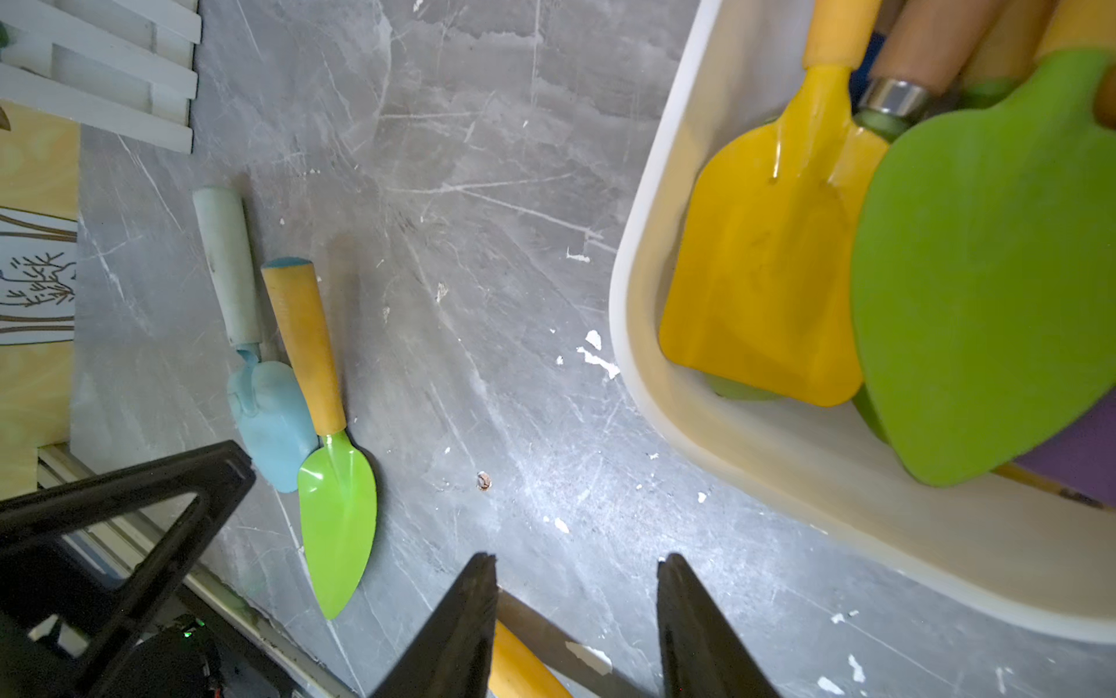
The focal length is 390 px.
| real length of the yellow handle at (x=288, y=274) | 10.4 cm. |
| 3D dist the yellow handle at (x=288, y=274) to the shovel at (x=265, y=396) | 9.4 cm. |
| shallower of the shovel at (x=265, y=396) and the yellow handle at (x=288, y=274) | The yellow handle. |
